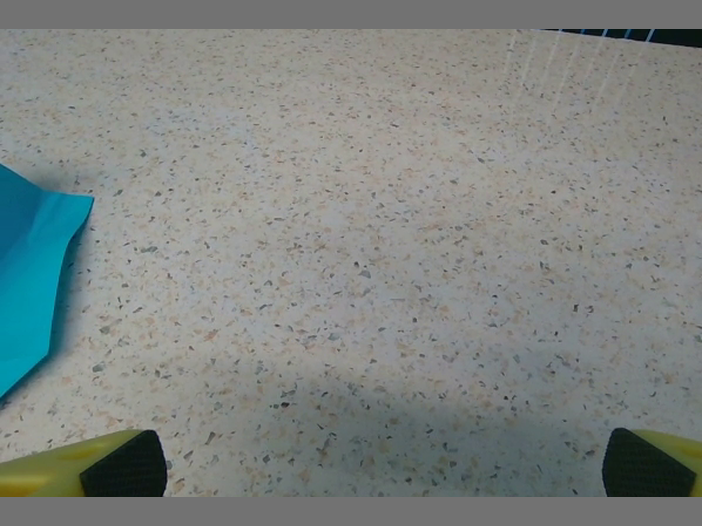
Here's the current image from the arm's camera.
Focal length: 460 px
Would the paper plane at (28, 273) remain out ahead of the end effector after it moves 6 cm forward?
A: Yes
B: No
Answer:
A: Yes
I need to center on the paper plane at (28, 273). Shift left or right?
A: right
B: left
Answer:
B: left
